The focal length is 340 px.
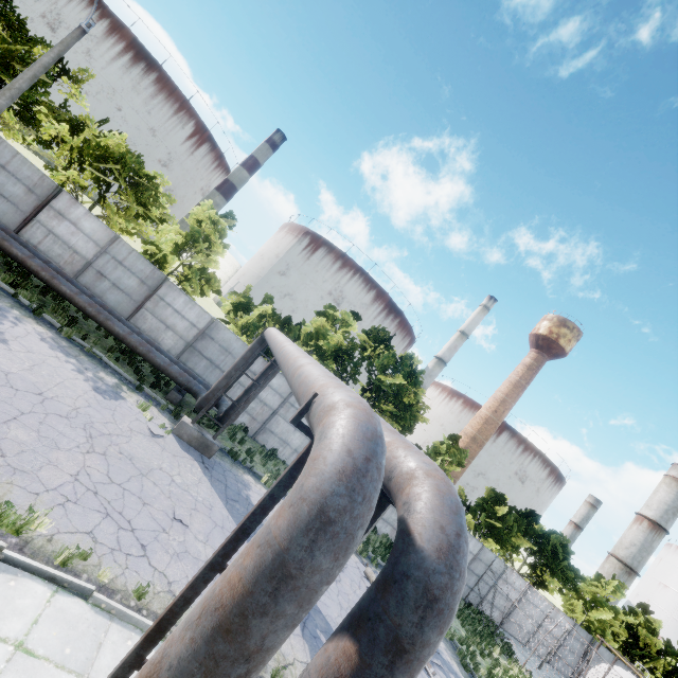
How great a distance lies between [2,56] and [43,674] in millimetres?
22421

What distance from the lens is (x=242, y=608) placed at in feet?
6.61

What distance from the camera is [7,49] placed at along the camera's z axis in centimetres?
1469

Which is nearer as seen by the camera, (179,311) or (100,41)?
(179,311)

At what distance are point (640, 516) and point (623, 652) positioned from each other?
6013cm

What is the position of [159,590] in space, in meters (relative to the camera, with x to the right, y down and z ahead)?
(-3.54, 4.96, 6.68)

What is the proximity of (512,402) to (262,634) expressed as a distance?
227 feet

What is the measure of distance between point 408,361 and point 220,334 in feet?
35.6

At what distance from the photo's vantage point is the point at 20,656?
440 centimetres

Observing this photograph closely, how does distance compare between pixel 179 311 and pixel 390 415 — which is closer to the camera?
pixel 179 311

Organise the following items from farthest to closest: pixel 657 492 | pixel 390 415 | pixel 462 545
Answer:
pixel 657 492, pixel 390 415, pixel 462 545

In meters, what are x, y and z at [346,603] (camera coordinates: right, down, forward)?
(0.27, 9.02, 11.56)

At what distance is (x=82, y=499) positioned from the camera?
23.4 ft

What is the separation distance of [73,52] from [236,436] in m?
89.9

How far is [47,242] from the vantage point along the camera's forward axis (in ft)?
50.9

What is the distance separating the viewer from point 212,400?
42.5 ft

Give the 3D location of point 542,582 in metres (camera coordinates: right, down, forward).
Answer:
(17.28, 20.60, 28.72)

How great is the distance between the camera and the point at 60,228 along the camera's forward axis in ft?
51.2

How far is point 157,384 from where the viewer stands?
14867mm

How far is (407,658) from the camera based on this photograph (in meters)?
2.28

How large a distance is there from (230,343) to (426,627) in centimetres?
1696

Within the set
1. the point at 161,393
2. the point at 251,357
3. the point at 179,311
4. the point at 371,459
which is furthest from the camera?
the point at 179,311

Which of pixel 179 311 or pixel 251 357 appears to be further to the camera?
pixel 179 311
